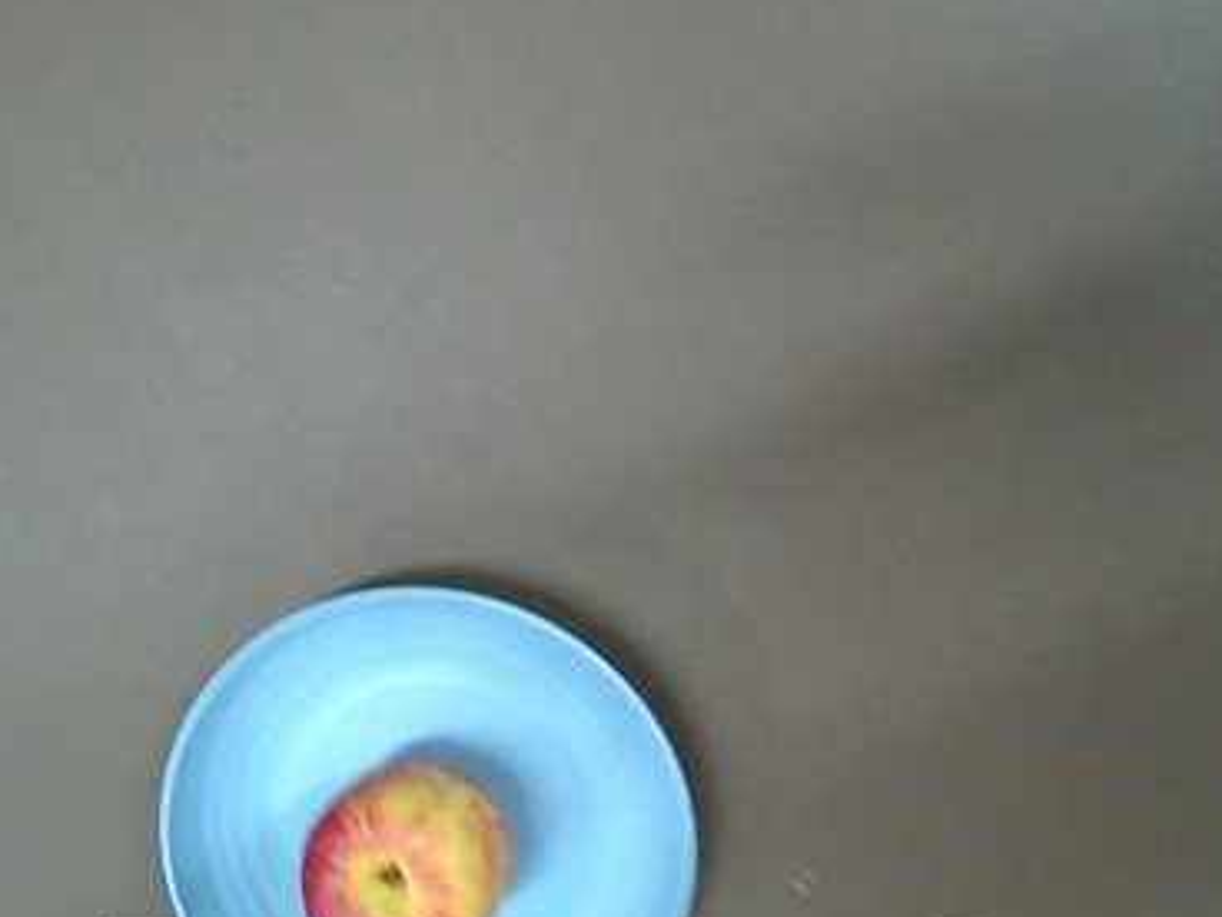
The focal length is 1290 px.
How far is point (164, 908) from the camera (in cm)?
51.3
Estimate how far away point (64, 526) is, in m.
0.483
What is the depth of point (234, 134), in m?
0.453
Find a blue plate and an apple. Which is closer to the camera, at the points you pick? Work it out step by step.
Blue plate: at (370, 679), depth: about 48.5 cm
Apple: at (406, 868), depth: about 43.9 cm
Compare the depths: 43.9 < 48.5
Closer: apple
